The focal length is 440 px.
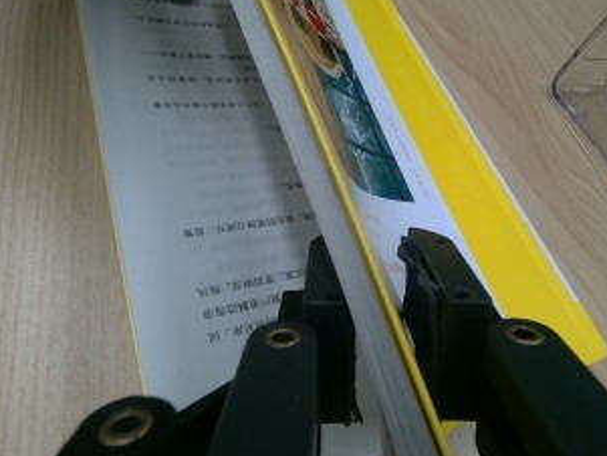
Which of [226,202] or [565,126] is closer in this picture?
[226,202]

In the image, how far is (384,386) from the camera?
7.1cm

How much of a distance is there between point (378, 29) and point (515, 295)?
151 millimetres

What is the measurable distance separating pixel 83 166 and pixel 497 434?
0.145 meters

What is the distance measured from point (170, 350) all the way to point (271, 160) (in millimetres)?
79

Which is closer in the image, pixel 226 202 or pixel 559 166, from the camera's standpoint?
pixel 226 202

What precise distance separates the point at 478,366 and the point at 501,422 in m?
0.010

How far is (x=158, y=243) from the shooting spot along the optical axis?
0.143 m

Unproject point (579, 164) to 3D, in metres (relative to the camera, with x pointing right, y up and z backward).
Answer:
(0.144, 0.033, -0.216)

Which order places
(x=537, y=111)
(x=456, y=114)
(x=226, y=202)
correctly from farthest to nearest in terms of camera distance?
(x=537, y=111) → (x=456, y=114) → (x=226, y=202)

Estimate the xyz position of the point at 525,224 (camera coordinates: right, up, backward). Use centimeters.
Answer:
(9.6, 0.1, -18.1)

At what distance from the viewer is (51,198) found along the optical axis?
14.4 centimetres

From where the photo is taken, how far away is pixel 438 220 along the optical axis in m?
0.166

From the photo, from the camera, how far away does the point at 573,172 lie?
0.211 m

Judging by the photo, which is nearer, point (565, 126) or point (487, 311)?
point (487, 311)

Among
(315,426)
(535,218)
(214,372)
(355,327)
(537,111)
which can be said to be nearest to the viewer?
(315,426)

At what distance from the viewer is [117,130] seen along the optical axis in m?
0.163

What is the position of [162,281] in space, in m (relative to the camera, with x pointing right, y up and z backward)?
(-0.042, -0.016, -0.137)

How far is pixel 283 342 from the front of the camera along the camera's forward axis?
0.234ft

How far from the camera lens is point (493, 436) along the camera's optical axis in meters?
0.068

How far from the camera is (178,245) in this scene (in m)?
0.144
